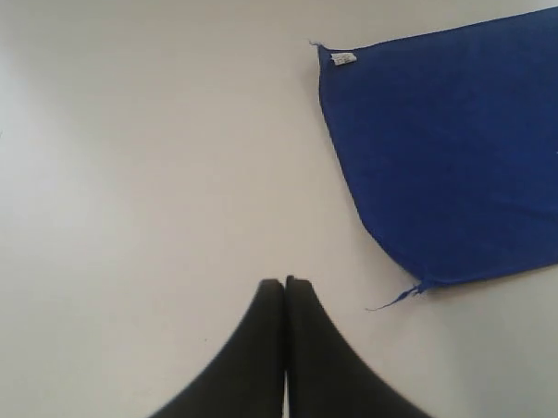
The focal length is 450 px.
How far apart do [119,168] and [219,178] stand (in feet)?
0.330

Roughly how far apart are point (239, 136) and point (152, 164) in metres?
0.090

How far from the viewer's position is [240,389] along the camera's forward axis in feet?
0.232

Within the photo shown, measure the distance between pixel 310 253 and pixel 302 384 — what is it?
315 millimetres

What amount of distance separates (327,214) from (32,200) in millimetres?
276

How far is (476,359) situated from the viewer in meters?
0.340

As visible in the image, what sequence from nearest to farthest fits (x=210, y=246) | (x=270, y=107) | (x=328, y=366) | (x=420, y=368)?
1. (x=328, y=366)
2. (x=420, y=368)
3. (x=210, y=246)
4. (x=270, y=107)

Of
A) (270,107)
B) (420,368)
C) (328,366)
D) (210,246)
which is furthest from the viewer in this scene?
(270,107)

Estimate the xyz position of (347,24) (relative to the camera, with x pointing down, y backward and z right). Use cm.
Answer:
(-21.7, -53.0, 8.0)

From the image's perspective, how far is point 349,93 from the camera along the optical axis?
0.473 m

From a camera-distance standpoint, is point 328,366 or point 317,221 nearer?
point 328,366

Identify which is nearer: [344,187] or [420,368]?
[420,368]

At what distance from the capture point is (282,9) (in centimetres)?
55.1

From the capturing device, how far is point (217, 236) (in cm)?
40.2

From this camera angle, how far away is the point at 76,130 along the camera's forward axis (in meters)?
0.474

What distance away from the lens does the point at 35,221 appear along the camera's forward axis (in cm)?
42.1

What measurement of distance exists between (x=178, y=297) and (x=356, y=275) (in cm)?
14.7

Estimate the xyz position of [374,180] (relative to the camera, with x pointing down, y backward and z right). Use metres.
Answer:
(-0.026, -0.421, 0.088)

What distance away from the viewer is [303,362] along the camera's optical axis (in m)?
0.081

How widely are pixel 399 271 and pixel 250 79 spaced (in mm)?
262

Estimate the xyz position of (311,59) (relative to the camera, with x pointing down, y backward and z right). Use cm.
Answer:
(-16.8, -50.7, 3.6)

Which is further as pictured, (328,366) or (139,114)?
(139,114)

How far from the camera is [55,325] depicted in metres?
0.370
